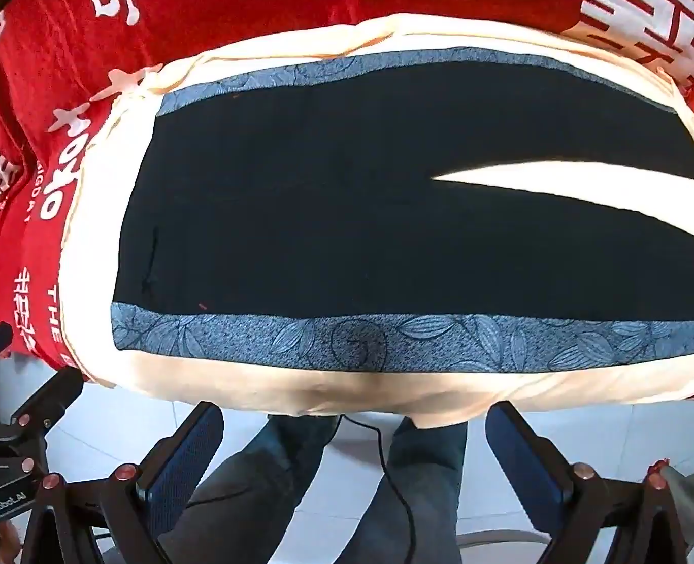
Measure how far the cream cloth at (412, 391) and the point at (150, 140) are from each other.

Looks like 47.6 centimeters.

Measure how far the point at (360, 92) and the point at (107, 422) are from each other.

Looks like 161.0 centimeters.

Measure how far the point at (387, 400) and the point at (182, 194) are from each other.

Looks like 31.4 centimeters.

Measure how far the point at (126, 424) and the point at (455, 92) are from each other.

Looks like 154.5 centimeters.

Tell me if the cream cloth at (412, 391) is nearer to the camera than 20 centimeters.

no

